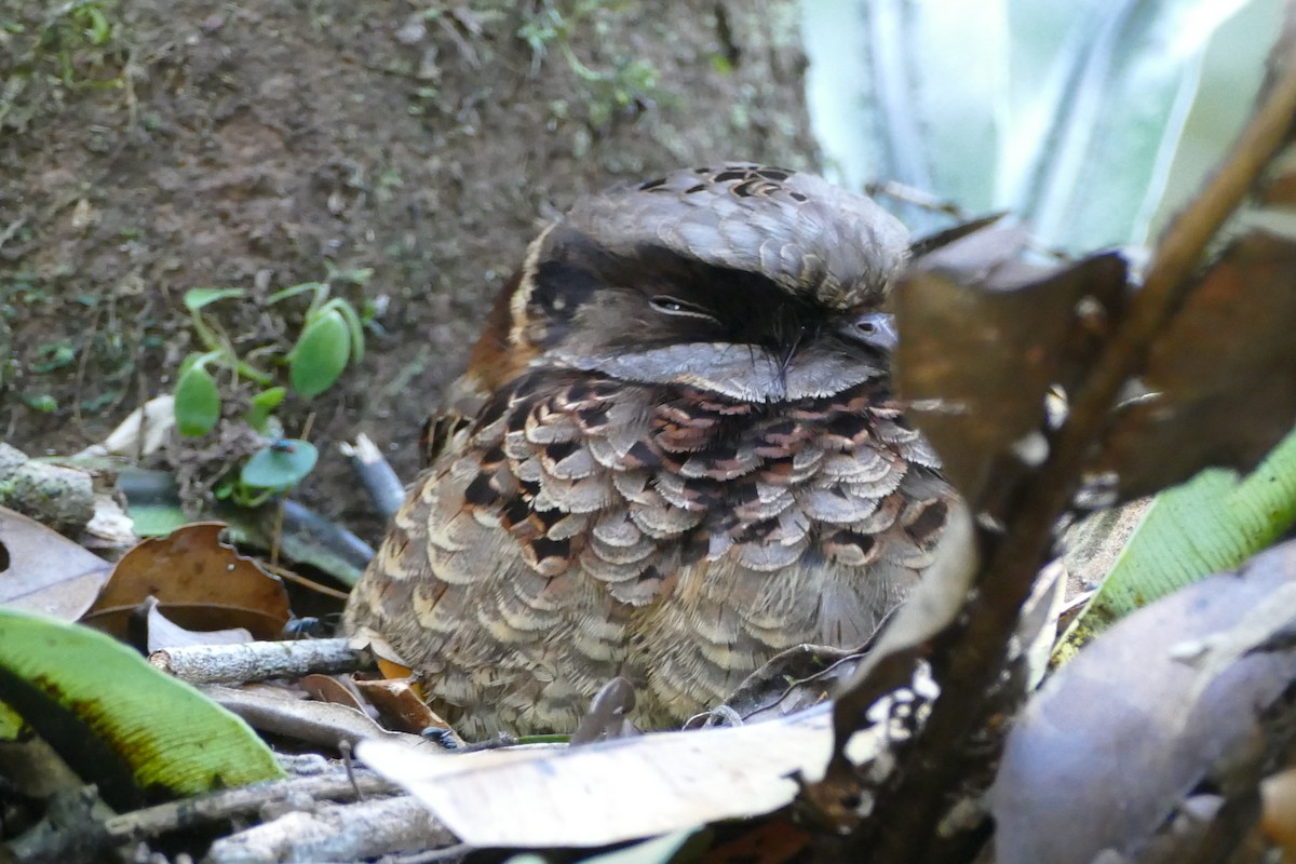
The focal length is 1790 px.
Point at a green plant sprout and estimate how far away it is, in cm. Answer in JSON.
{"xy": [305, 378], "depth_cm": 50.8}
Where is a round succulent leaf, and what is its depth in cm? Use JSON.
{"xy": [320, 354], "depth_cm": 50.5}
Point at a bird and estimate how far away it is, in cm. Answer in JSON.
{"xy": [665, 457], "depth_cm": 40.8}
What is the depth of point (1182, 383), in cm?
26.0
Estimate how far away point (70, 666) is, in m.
0.309
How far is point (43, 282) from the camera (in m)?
0.517
